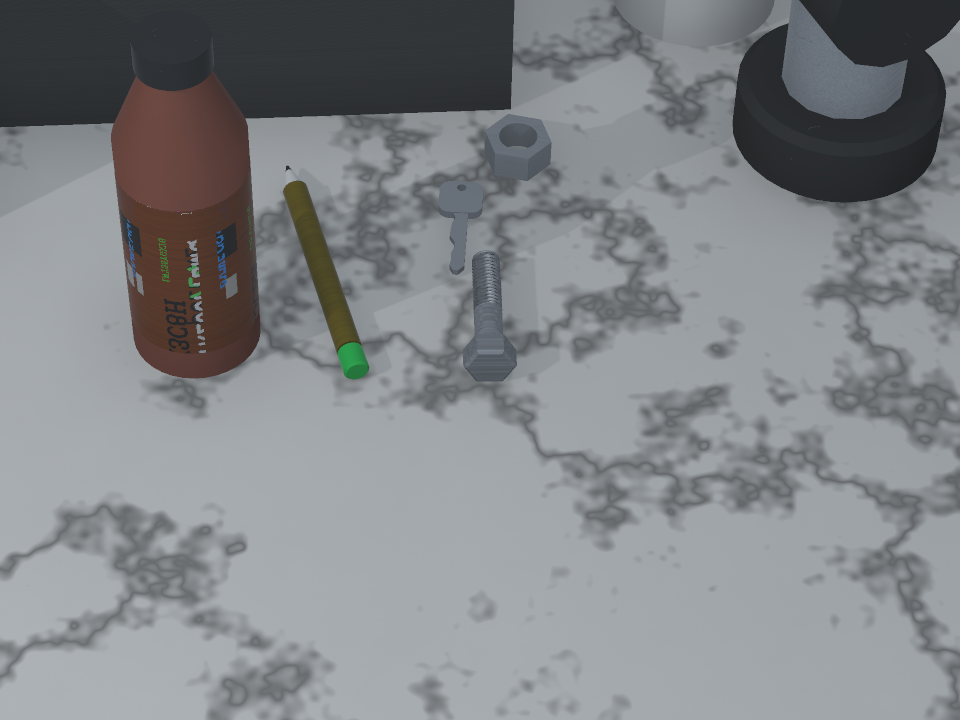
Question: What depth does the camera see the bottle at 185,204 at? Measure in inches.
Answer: 40.3 in

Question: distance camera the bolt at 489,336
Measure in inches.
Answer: 42.9 in

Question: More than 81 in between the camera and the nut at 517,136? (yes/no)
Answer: No

